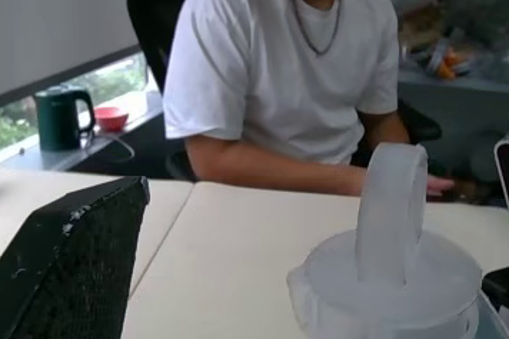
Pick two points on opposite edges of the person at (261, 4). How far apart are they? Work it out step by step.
Real span: about 34.9 cm
Edge pixels: (183, 7), (389, 1)
Span in pixels = sqrt((389 - 183)^2 + (7 - 1)^2) = 206 px
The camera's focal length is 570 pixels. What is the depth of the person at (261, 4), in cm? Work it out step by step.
Distance = focal length * real span / span in pixels = 570 * 34.9 / 206 = 96.6 cm
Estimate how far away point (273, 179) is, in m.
0.868
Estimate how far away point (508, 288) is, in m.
0.187
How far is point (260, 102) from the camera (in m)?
0.901
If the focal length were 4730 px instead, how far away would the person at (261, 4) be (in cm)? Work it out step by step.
Distance = focal length * real span / span in pixels = 4730 * 34.9 / 206 = 801.3 cm
